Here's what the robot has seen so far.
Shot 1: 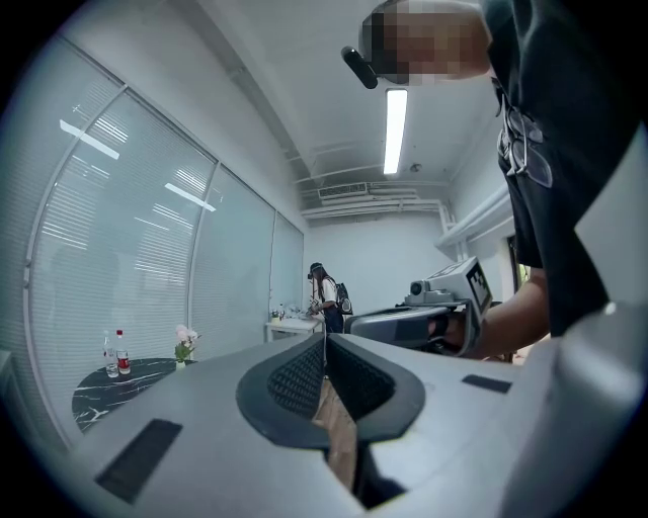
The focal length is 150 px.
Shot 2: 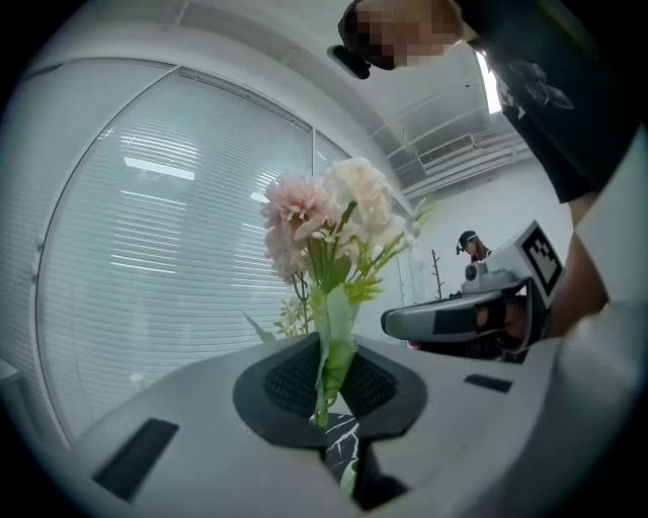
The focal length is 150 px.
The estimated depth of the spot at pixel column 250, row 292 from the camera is 0.55 meters.
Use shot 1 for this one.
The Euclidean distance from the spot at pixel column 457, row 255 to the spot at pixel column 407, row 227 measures 1.16 meters.
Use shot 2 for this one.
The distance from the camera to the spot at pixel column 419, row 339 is 0.11 meters.
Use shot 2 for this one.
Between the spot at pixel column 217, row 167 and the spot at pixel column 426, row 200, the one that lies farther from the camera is the spot at pixel column 426, row 200.
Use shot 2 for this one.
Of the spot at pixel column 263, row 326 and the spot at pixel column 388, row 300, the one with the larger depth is the spot at pixel column 388, row 300.
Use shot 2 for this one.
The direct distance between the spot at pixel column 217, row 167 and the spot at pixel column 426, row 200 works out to 3.15 meters.
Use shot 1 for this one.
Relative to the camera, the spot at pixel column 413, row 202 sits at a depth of 2.54 meters.
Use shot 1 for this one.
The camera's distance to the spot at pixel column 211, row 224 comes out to 1.20 meters.
